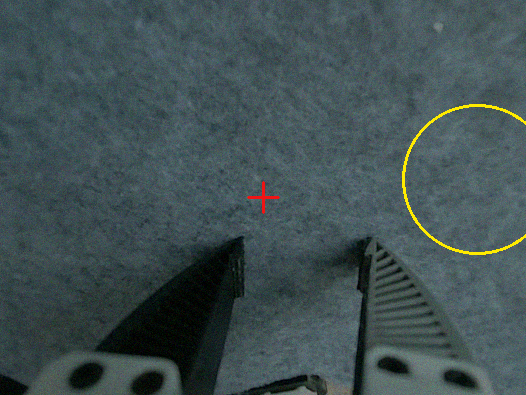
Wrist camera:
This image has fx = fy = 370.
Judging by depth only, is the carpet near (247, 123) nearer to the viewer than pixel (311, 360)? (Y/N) Y.
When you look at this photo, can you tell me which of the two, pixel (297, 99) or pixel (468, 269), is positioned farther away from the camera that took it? Pixel (468, 269).
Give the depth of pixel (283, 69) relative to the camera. About 10.7 centimeters.
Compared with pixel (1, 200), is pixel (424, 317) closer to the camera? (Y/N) Y.
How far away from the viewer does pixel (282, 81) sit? About 10.9 centimeters.
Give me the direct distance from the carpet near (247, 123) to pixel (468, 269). About 10.8 centimeters.
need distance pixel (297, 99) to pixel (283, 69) About 1.0 centimeters.
